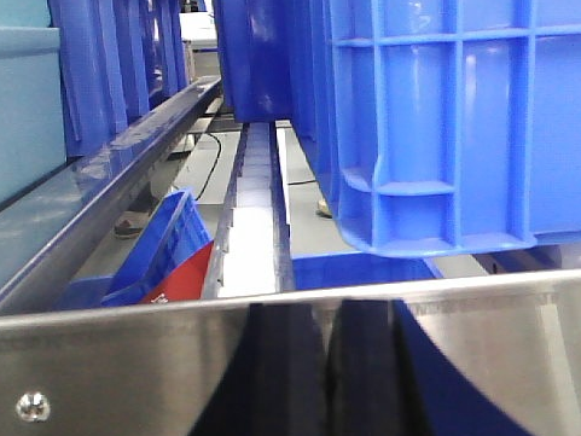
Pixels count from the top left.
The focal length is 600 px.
From the camera, how far is point (132, 138)? Give it in centimetres. No need to be exact.
=> Approximately 44 centimetres.
Which is the more distant of point (564, 117) and point (40, 285)?
=> Point (40, 285) lies farther out.
What is the distance between the camera and point (430, 13)? Give it in centimetres. No need to be exact.
=> Approximately 21 centimetres.
Which of these two is further from the camera: point (557, 428), point (262, 17)?
=> Point (262, 17), I'd say.
Please determine how far apart point (262, 17) and point (527, 237) are. Give it in centimetres. No need to be exact.
=> The distance is about 44 centimetres.
